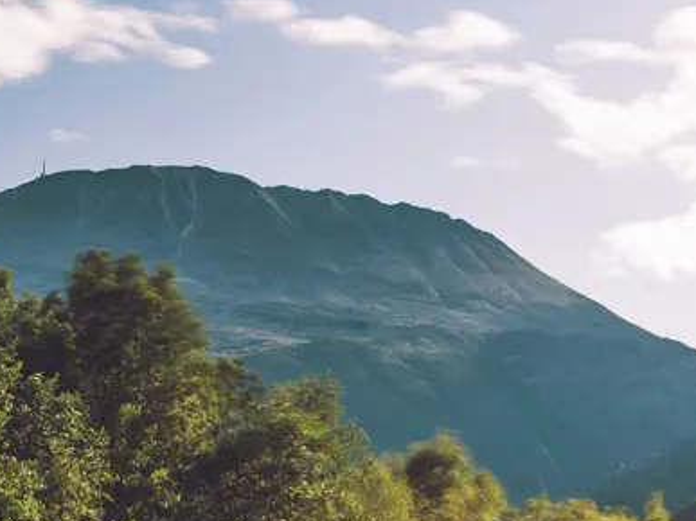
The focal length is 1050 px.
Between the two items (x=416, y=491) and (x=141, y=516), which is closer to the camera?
(x=141, y=516)

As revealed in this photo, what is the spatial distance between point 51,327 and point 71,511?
11611 mm

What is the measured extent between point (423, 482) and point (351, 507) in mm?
16342

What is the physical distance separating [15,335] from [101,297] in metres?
4.41

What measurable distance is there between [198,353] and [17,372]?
1198 cm

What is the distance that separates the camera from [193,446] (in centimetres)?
4509

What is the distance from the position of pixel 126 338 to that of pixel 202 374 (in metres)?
3.96

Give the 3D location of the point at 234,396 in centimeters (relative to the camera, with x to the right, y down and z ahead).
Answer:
(-604, 717, 5494)

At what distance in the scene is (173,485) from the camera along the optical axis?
44.1 metres

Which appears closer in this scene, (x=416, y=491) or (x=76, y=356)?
(x=76, y=356)

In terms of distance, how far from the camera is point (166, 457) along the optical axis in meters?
45.2

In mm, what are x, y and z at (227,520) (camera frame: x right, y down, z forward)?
(-4893, 10458, 41900)

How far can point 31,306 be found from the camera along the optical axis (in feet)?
159

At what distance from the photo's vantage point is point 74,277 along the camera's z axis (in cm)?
4938

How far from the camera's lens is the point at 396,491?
50594mm

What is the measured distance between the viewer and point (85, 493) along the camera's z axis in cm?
3840

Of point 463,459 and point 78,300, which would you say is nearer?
point 78,300

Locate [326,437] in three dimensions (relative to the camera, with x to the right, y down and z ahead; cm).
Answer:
(-105, 778, 4635)

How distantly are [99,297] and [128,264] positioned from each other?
86.6 inches

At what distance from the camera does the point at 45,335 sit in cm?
4708

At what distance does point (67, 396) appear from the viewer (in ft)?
134
